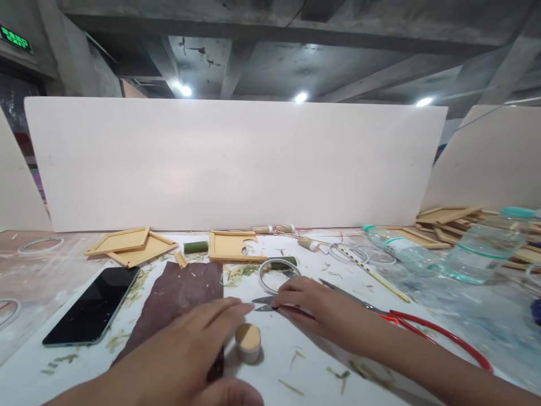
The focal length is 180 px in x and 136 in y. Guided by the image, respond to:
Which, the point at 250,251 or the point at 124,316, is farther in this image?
the point at 250,251

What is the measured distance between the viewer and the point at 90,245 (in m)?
0.381

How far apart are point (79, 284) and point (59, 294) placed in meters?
0.032

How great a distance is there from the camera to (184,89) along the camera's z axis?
147.45 inches

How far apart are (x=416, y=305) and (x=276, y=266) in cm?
24.9

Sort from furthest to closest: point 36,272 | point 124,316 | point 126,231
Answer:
point 126,231, point 36,272, point 124,316

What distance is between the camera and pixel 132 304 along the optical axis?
0.840 feet

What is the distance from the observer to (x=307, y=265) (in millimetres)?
458

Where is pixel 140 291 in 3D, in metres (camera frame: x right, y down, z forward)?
(-0.237, 0.219, 0.282)

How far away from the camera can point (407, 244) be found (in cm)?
54.4

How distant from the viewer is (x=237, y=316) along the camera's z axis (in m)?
0.206

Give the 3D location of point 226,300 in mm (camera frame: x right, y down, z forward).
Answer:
(-58, 168, 227)

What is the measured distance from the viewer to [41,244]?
345 millimetres

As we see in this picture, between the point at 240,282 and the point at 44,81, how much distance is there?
10.326ft

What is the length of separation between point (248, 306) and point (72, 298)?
1.046 ft

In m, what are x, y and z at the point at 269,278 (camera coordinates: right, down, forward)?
(-0.007, 0.206, 0.382)

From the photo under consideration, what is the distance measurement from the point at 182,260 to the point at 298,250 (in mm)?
302

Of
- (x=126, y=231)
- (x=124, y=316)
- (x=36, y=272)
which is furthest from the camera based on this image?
(x=126, y=231)

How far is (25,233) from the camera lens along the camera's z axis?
1.236ft

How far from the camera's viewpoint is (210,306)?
0.691 feet

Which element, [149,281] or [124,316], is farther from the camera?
[149,281]

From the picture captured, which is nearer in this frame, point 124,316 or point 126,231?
point 124,316

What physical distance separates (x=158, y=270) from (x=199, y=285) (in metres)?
0.105
